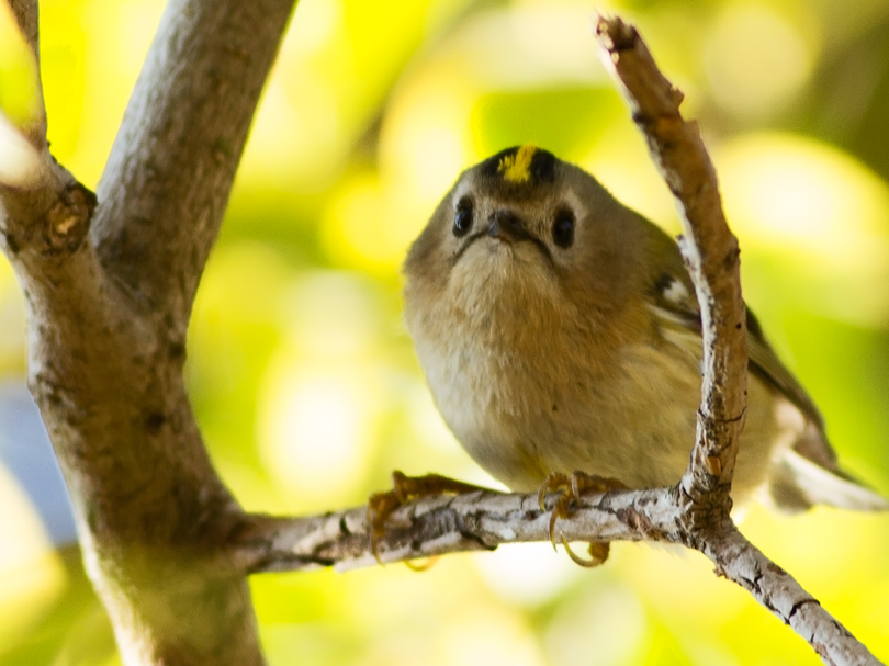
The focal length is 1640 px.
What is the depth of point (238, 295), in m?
0.271
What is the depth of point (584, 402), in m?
0.210
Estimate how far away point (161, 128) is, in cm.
20.3
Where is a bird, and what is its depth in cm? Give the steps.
Location: (589, 347)
Opposite edges: (424, 232), (885, 508)
Apparent span = √((885 - 424)² + (508 - 232)²) = 537 px
Actual span ≈ 7.2 cm
Distance from the camera = focal length × actual span / apparent span = 1640 × 7.2 / 537 = 22.0 cm
